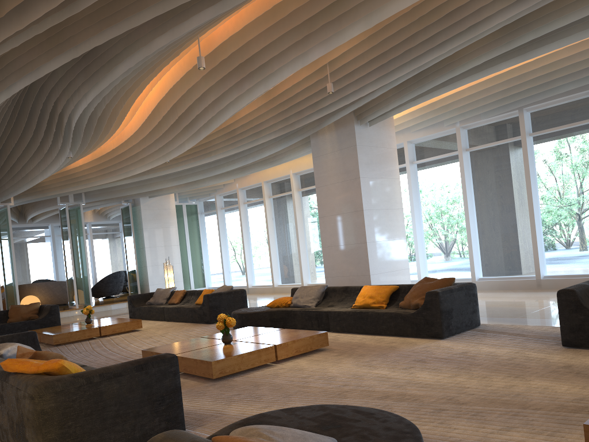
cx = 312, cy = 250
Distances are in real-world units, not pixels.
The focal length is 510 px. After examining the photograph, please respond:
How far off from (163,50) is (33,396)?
4.28 metres

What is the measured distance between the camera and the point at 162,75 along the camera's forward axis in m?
7.56

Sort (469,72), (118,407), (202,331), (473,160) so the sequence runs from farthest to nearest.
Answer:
(473,160) > (202,331) > (469,72) > (118,407)

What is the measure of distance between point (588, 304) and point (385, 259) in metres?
5.38

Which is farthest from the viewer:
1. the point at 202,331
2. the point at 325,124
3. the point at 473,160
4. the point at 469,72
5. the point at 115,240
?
the point at 115,240

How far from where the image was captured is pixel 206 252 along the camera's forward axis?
1903cm

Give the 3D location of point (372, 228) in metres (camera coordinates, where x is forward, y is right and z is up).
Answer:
(9.88, 1.17, 0.42)

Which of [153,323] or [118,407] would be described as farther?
[153,323]

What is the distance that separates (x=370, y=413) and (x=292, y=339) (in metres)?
3.15

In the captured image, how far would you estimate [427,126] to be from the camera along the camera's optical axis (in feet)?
37.4

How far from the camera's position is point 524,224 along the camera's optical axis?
10.2 m

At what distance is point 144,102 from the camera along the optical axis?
30.5ft

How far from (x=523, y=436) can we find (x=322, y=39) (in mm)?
4654

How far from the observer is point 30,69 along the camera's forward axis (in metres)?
5.84

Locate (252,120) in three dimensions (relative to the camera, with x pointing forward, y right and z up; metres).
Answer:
(9.99, -1.16, 2.54)

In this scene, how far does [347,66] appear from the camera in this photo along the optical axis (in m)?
7.51

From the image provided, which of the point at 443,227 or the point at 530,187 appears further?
the point at 443,227

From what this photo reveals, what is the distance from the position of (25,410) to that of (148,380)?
731mm

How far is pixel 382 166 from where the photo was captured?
33.6 feet

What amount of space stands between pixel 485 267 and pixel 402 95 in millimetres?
4420

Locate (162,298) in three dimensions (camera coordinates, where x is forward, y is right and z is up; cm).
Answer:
(1213, -356, -114)

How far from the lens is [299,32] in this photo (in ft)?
19.5

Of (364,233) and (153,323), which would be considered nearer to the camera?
(364,233)
